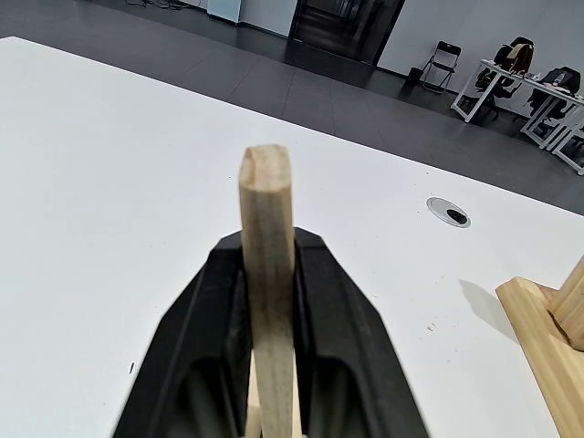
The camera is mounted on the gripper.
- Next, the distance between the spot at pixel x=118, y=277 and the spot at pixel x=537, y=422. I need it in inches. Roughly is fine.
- That's roughly 12 inches.
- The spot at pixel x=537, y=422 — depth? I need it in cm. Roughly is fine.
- The camera is 20 centimetres from the spot at pixel x=537, y=422.
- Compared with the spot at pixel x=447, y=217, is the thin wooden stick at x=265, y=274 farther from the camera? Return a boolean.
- false
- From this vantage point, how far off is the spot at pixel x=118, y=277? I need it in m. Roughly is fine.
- Estimated at 0.19 metres.
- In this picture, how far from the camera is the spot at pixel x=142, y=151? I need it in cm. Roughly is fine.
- It's roughly 31 centimetres from the lens.
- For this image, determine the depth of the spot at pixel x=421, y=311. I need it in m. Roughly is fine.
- It's 0.25 metres away.
